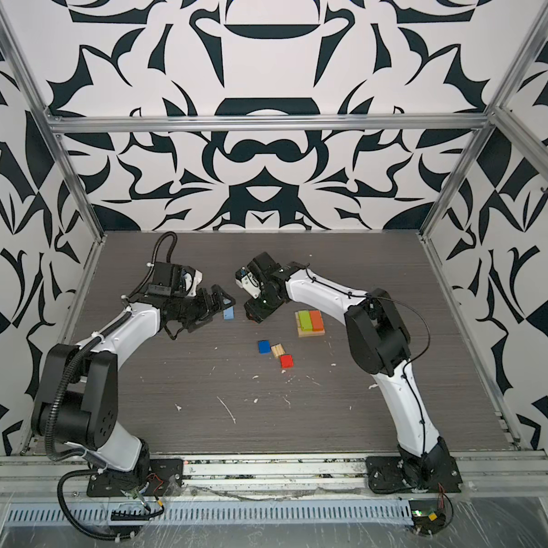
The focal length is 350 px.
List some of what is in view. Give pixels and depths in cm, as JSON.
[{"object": "lime green wood block", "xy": [304, 315], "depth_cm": 99.2}, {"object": "small natural wood cube", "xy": [278, 350], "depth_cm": 93.5}, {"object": "dark blue wood cube", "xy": [264, 347], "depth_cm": 94.3}]
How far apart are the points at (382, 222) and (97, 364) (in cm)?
109.4
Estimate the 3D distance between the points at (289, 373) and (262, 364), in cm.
7.3
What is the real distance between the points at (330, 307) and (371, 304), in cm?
7.5
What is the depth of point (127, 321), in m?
0.58
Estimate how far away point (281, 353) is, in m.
0.93
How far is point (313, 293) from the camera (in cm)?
68.9
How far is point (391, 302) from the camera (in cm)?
61.1
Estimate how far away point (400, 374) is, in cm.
61.3
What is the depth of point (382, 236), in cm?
126.2
